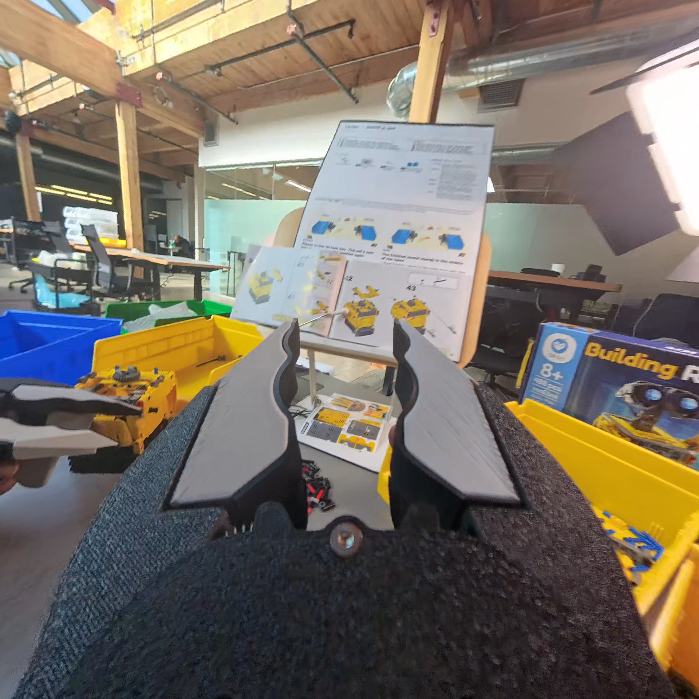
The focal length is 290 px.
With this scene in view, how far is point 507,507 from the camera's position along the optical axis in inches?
2.39

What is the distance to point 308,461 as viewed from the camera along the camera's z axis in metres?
0.412

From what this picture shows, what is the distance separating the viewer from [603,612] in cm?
4.7

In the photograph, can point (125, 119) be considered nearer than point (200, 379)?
No

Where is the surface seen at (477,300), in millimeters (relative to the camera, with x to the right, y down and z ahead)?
(181, -69, 417)

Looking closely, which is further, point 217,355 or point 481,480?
point 217,355

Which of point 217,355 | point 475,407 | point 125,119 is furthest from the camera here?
point 125,119

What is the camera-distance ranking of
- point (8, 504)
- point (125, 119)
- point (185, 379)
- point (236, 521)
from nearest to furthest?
point (236, 521)
point (8, 504)
point (185, 379)
point (125, 119)

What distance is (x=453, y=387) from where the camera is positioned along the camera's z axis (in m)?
0.092

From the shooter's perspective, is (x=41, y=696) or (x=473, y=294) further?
(x=473, y=294)

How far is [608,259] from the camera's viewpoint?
2.869 m

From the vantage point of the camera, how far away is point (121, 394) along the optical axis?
37.9 cm

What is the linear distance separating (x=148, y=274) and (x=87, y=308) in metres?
1.694

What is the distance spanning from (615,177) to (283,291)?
1.501 feet

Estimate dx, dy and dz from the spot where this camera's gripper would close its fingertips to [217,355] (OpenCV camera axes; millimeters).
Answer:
(-334, 30, 589)

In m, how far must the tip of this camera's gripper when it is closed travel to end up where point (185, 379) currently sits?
0.567

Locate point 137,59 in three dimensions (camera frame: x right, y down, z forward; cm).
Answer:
(-290.3, -397.6, 402.2)

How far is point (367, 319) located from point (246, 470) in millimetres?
373

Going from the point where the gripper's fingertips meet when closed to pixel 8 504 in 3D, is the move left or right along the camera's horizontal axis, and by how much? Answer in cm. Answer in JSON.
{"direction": "left", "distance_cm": 34.9}

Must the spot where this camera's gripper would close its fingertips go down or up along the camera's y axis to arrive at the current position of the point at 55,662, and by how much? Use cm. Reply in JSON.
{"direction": "down", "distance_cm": 5.9}

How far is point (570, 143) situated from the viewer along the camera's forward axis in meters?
0.335

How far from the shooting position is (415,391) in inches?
3.61

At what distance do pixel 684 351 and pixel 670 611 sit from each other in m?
0.314

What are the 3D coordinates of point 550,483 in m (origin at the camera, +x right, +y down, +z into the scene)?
(0.044, 0.030, 0.065)

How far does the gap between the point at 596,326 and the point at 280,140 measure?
4840 mm

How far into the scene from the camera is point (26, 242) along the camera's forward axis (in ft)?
13.026

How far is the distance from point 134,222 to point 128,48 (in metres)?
2.250
